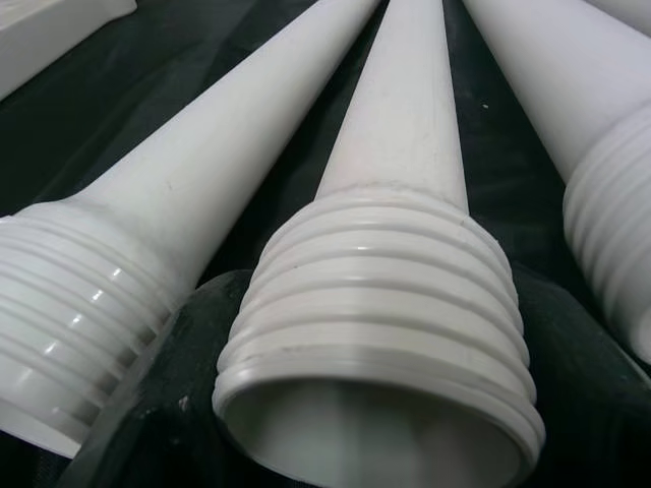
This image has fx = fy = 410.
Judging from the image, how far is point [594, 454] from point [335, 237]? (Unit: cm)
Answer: Straight-line distance, point [594, 454] to point [335, 237]: 4.5 cm.
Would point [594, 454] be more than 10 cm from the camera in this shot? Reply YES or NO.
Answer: NO
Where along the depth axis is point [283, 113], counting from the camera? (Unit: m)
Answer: The depth of point [283, 113] is 0.135 m.
